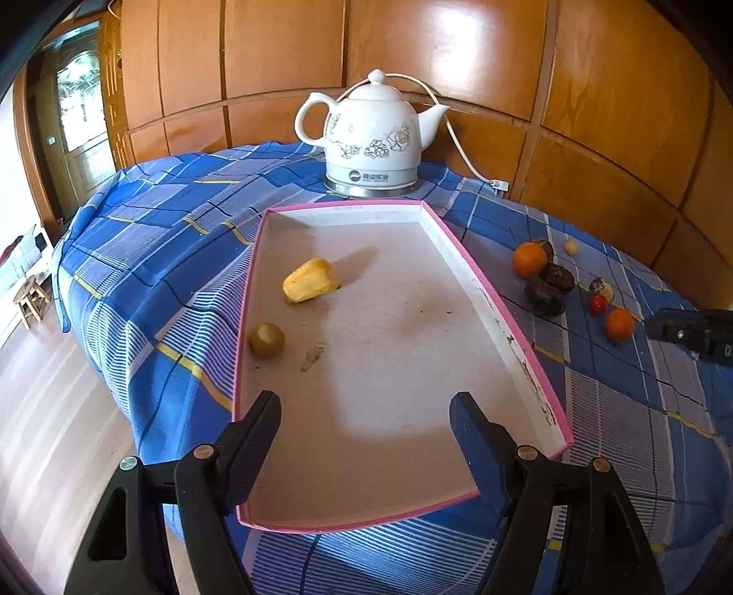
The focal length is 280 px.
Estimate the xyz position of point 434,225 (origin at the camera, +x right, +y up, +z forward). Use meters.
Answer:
(0.076, 0.102, 0.291)

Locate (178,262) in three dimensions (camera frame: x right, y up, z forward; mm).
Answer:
(-185, 56, 231)

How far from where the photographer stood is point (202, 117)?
0.59 meters

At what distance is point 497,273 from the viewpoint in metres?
0.28

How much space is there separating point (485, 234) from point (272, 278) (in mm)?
265

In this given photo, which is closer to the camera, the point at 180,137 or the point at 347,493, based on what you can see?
the point at 347,493

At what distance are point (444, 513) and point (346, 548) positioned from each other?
61 millimetres

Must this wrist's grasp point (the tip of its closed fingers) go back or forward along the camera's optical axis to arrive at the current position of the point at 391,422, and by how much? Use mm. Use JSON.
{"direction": "forward", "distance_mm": 33}

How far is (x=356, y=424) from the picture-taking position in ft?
0.53

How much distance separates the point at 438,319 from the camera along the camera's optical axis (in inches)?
8.74

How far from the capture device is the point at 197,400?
151mm

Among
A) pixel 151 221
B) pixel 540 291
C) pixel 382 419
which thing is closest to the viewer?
pixel 382 419

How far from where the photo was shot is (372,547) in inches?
4.74

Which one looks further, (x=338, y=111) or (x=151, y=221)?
(x=151, y=221)

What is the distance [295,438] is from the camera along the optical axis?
153mm

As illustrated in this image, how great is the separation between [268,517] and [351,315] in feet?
0.51

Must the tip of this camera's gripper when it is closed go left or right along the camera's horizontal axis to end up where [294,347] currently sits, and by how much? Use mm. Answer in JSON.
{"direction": "left", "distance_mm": 50}

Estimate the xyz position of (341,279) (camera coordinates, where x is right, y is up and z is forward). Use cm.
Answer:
(-2.1, 3.6, 25.0)

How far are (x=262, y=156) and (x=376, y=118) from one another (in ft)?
1.23

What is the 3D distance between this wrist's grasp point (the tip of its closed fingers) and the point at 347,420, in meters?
0.04

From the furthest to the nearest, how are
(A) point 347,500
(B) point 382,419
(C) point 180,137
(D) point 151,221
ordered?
(C) point 180,137
(D) point 151,221
(B) point 382,419
(A) point 347,500

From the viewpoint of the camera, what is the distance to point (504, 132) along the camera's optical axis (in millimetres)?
390

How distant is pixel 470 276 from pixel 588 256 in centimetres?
30.4

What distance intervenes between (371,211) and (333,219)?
4.5cm

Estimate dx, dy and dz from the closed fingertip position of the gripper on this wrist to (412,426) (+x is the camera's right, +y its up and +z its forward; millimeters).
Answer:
(30, -31, 31)

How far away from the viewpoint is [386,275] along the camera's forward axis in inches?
10.09

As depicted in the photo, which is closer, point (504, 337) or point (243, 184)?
point (504, 337)
